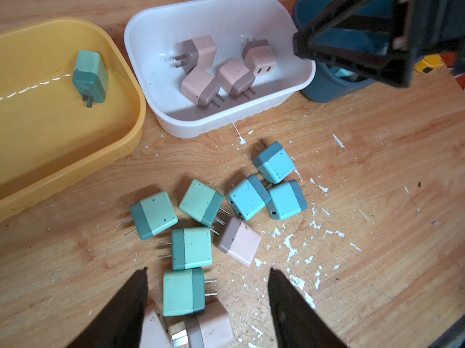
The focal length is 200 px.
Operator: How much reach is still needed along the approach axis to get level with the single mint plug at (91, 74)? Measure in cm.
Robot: 19.9
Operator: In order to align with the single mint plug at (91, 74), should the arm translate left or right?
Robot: left
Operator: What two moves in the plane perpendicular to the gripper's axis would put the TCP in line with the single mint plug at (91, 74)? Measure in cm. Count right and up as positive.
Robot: [-13.9, 7.7]
